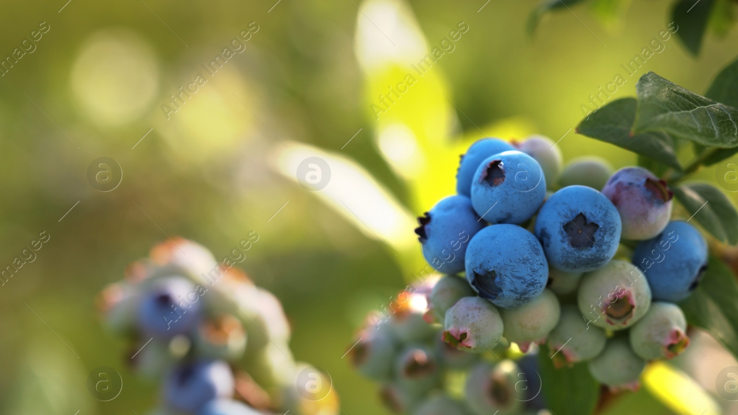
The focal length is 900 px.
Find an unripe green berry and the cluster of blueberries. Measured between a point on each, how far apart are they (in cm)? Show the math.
Unripe green berry: at (614, 295), depth ~ 15.2 cm
Cluster of blueberries: at (561, 259), depth ~ 15.0 cm
Offset across the image ~ 1.1 cm
Depth offset = 15.2 - 15.0 = 0.2 cm
Straight-line distance = sqrt(offset across the image**2 + depth offset**2) = sqrt(1.1**2 + 0.2**2) = 1.1 cm
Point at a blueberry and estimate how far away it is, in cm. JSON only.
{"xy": [578, 230], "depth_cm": 14.8}
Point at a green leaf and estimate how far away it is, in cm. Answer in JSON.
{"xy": [695, 115], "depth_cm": 13.8}
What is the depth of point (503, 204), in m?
0.149
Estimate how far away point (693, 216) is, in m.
0.165
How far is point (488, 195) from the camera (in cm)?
14.9
